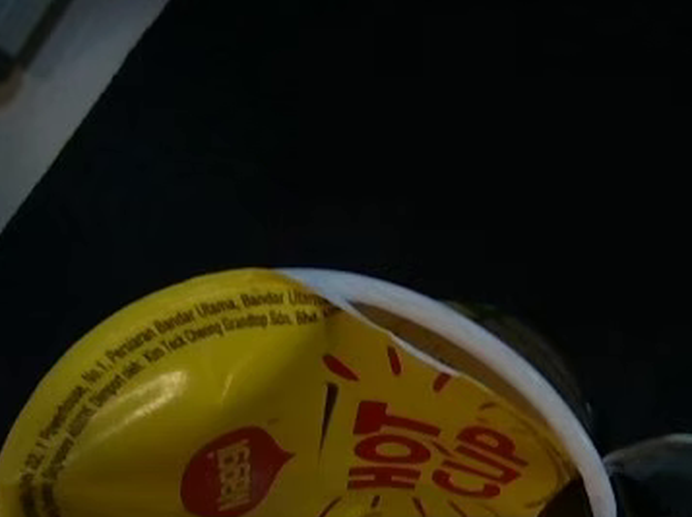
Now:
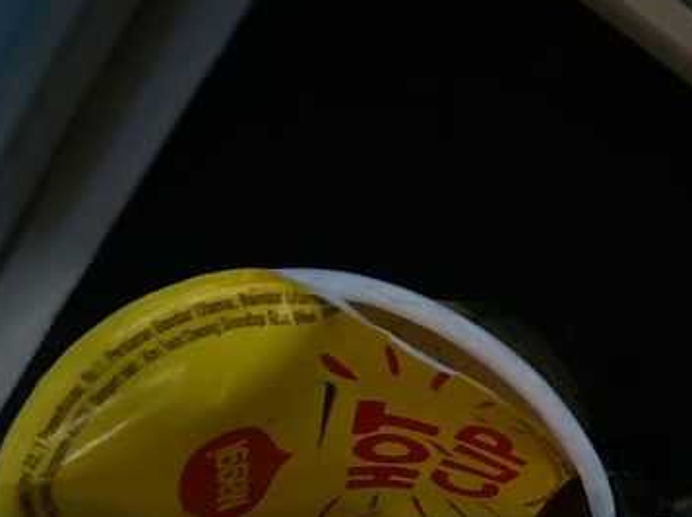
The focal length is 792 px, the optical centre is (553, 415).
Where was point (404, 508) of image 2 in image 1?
moved
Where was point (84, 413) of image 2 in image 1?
on the gripper
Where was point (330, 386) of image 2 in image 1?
on the gripper
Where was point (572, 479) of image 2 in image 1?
on the gripper
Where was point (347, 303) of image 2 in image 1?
on the gripper
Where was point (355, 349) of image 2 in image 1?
on the gripper
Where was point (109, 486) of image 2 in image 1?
on the gripper
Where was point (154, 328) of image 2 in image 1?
on the gripper
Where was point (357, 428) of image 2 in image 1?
on the gripper
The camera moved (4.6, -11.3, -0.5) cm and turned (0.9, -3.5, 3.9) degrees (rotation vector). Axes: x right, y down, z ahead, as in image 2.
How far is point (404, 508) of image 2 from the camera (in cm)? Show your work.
Match in image 1: it moved, so can't triangulate
Depth by eye ≈ 14.9 cm
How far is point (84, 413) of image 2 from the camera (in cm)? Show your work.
Match in image 1: it moves with the camera, so can't triangulate
Depth by eye ≈ 9.0 cm
